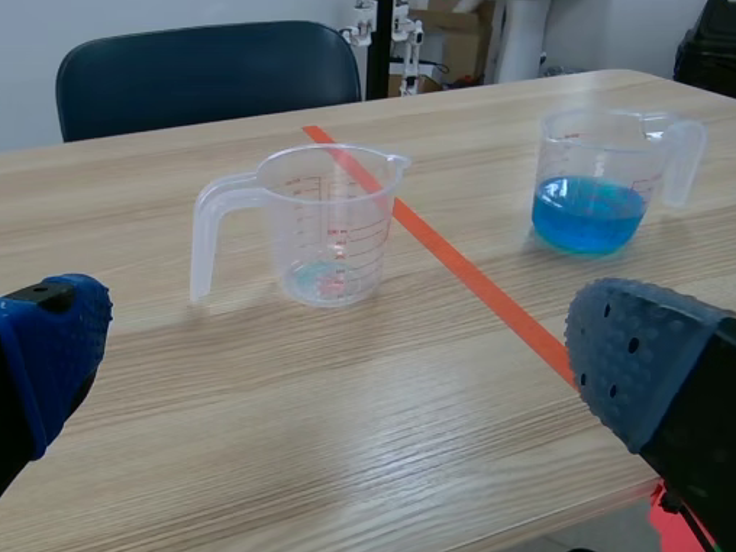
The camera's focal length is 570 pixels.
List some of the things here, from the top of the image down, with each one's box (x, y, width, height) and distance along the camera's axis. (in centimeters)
1. dark blue chair: [57, 22, 304, 120], 81.9 cm
2. cardboard box: [388, 74, 54, 23], 245.1 cm
3. clear plastic measuring cup: [532, 110, 175, 144], 38.9 cm
4. clear plastic measuring cup: [191, 145, 219, 162], 32.1 cm

